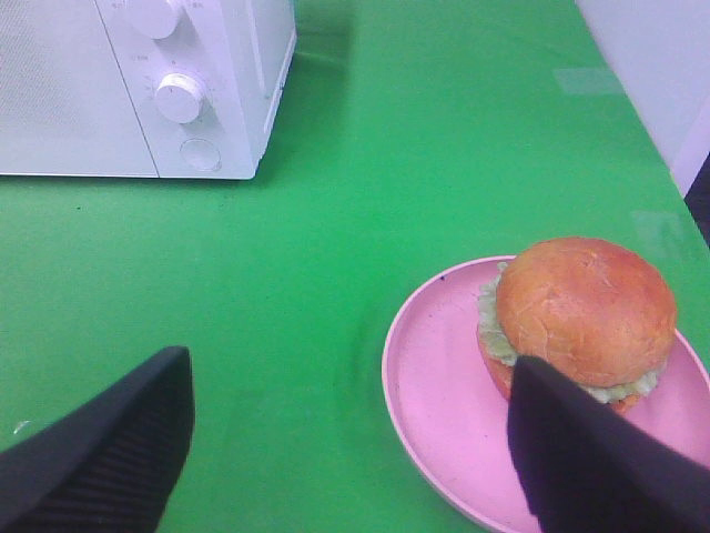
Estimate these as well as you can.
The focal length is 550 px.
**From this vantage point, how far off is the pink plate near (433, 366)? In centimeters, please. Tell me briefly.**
Looks like 39.7 centimeters.

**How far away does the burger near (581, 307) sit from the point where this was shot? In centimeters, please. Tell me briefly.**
It's about 30.7 centimeters away.

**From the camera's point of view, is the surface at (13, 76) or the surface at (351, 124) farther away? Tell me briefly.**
I'd go with the surface at (351, 124).

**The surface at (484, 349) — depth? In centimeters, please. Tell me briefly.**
The surface at (484, 349) sits about 35.7 centimeters away.

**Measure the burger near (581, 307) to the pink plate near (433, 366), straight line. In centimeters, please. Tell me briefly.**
~12.5 centimeters

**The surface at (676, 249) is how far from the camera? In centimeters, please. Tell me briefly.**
Approximately 47.1 centimeters.

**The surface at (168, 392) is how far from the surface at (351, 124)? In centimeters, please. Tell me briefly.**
Close to 53.2 centimeters.

